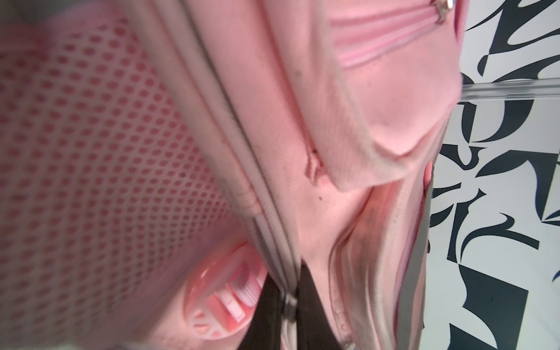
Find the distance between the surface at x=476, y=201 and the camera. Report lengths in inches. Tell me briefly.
In camera coordinates, the surface at x=476, y=201 has a depth of 22 inches.
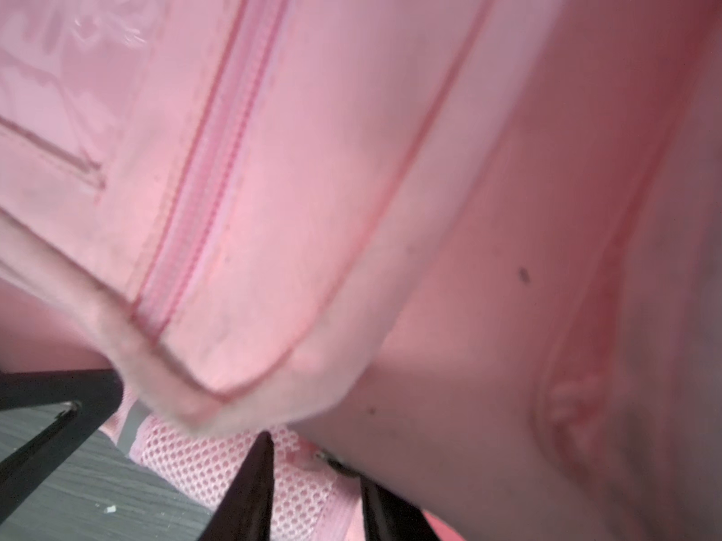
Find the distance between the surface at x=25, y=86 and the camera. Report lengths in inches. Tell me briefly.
In camera coordinates, the surface at x=25, y=86 has a depth of 3 inches.
